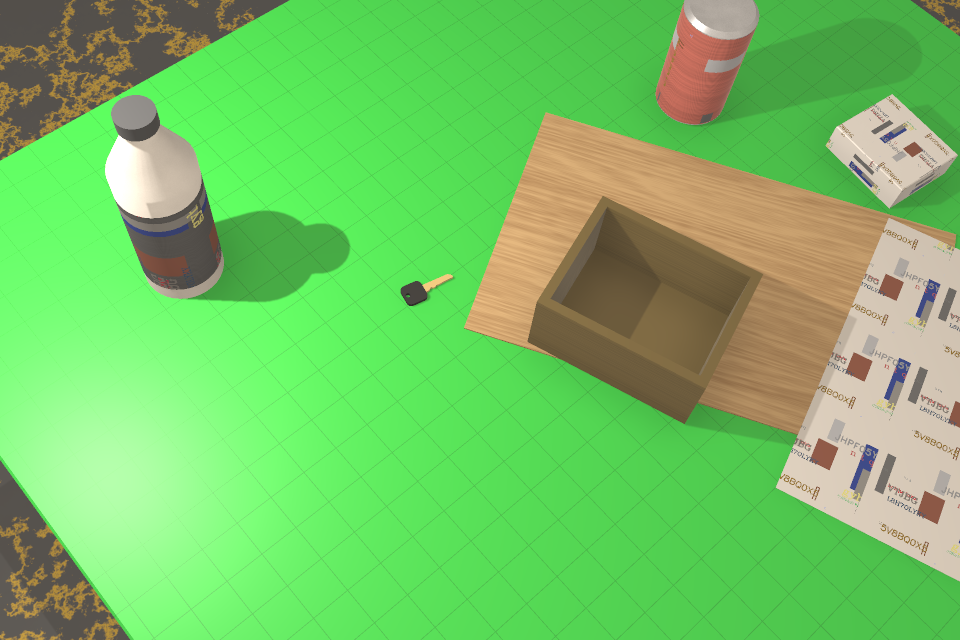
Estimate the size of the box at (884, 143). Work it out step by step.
Real span ≈ 8.9 cm
Opposite edges: (856, 115), (926, 184)
Apparent span = √((926 − 856)² + (184 − 115)²) = 98 px
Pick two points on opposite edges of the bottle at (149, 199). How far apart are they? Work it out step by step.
Real span ≈ 6.3 cm
Opposite edges: (120, 211), (202, 180)
Apparent span = √((202 − 120)² + (211 − 180)²) = 88 px
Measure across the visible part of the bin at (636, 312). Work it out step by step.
Real span ≈ 13.4 cm
Opposite edges: (603, 381), (677, 232)
Apparent span = √((677 − 603)² + (381 − 232)²) = 166 px
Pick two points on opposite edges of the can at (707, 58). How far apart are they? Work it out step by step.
Real span ≈ 6.2 cm
Opposite edges: (670, 46), (738, 68)
Apparent span = √((738 − 670)² + (68 − 46)²) = 71 px
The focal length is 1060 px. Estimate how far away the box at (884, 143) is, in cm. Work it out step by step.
Depth = focal length × real span ÷ apparent span = 1060 × 8.9 ÷ 98 = 96.3 cm
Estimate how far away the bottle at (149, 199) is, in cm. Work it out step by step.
Depth = focal length × real span ÷ apparent span = 1060 × 6.3 ÷ 88 = 75.9 cm
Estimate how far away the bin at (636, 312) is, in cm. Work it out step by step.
Depth = focal length × real span ÷ apparent span = 1060 × 13.4 ÷ 166 = 85.6 cm
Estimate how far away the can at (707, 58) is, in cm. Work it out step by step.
Depth = focal length × real span ÷ apparent span = 1060 × 6.2 ÷ 71 = 92.6 cm
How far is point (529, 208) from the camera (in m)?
0.947
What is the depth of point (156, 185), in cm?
75.4
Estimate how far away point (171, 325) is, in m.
0.869
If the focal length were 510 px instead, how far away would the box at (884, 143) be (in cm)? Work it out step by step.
Depth = focal length × real span ÷ apparent span = 510 × 8.9 ÷ 98 = 46.3 cm
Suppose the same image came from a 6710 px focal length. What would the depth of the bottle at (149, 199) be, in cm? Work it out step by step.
Depth = focal length × real span ÷ apparent span = 6710 × 6.3 ÷ 88 = 480.4 cm
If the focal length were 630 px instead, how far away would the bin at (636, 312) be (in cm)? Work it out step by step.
Depth = focal length × real span ÷ apparent span = 630 × 13.4 ÷ 166 = 50.9 cm
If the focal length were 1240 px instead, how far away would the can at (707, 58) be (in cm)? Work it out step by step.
Depth = focal length × real span ÷ apparent span = 1240 × 6.2 ÷ 71 = 108.3 cm
